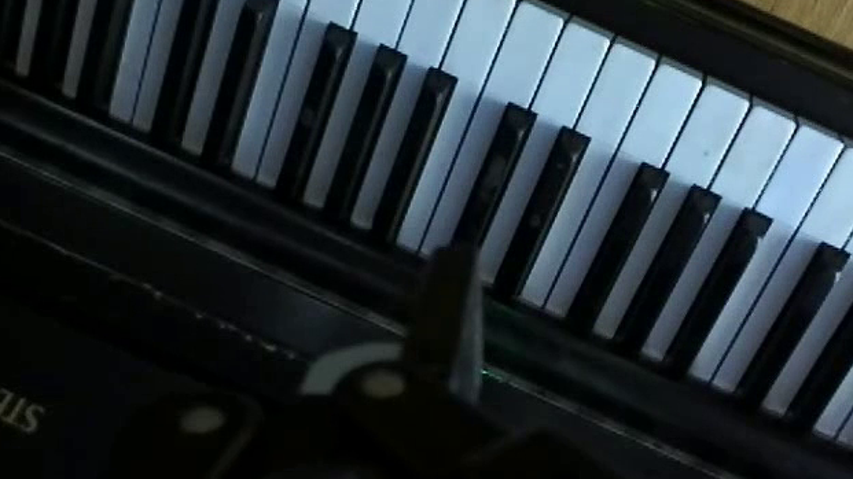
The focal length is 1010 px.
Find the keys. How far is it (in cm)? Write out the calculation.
Pixel: (521, 51)
Edge pixels: (505, 101), (543, 8)
Size in pixels = √((543 − 505)² + (101 − 8)²) = 100 px
Physical size ≈ 4.9 cm
Depth = focal length × physical size ÷ size in pixels = 1010 × 4.9 ÷ 100 = 49.5 cm
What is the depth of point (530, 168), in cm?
49.7
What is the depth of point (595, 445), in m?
0.468
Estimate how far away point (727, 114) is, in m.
0.473
